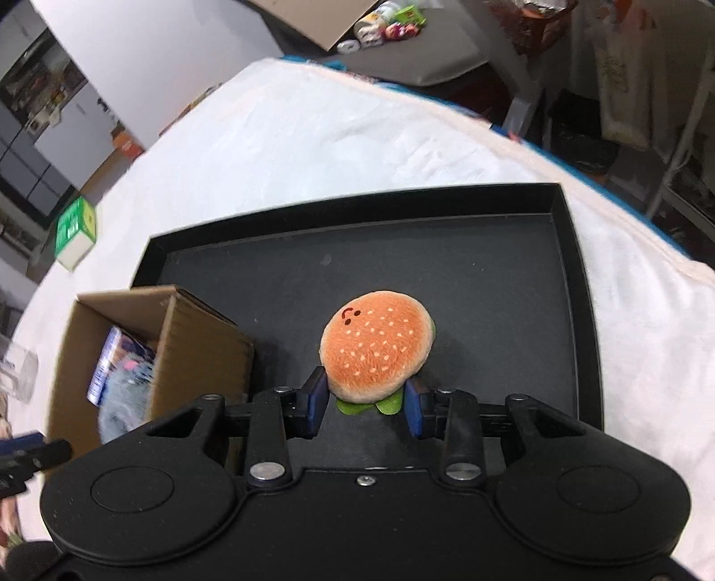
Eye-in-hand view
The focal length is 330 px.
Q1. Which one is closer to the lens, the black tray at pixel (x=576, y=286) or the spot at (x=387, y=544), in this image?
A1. The spot at (x=387, y=544)

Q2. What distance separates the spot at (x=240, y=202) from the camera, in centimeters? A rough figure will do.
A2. 34 cm

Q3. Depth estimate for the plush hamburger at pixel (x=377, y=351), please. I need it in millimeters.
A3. 119 mm

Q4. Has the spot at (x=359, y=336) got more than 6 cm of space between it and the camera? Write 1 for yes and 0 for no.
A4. 1

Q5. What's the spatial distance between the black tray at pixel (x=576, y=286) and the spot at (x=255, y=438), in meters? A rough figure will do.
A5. 0.20 m

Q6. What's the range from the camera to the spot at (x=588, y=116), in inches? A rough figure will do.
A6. 19 in

